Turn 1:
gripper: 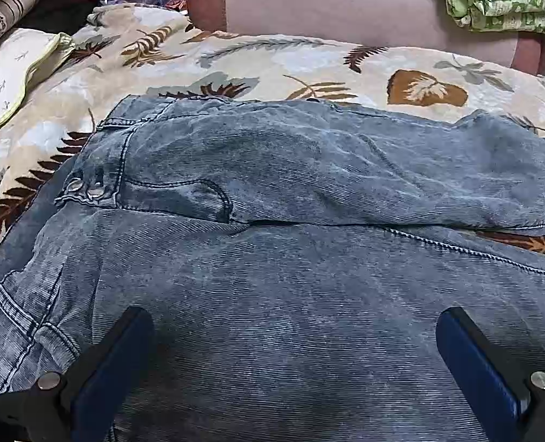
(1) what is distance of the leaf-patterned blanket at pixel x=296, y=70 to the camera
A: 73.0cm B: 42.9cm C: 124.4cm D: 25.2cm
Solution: B
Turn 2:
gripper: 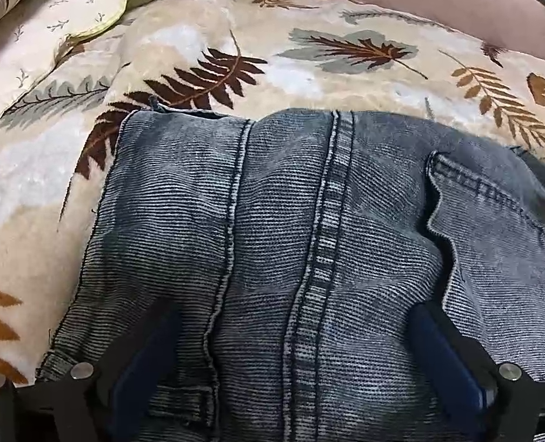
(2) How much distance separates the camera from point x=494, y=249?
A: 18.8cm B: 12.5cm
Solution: B
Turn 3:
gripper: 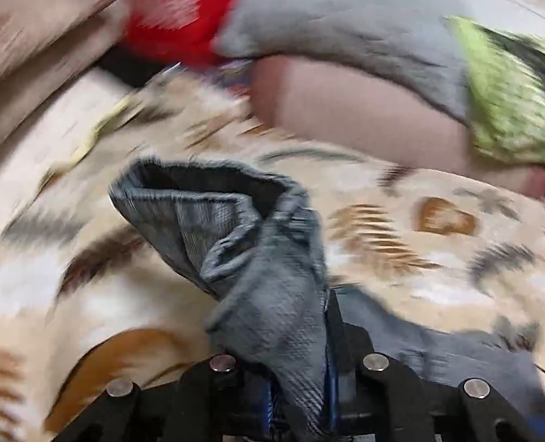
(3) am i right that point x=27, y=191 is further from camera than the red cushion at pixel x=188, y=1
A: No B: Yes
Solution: A
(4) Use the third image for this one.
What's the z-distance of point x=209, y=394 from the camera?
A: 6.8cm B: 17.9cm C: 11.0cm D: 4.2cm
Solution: A
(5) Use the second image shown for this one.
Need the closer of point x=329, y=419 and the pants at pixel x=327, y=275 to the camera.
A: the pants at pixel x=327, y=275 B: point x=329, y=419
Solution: B
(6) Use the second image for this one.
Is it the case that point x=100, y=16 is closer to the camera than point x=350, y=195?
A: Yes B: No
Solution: B
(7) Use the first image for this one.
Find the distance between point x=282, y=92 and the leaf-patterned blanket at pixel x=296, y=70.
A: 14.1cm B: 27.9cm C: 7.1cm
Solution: C
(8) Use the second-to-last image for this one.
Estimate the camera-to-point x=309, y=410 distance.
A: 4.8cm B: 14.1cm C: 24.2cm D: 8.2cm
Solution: D
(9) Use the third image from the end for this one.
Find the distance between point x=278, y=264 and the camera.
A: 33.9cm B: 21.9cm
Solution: B
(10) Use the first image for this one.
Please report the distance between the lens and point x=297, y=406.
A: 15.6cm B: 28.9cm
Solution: A
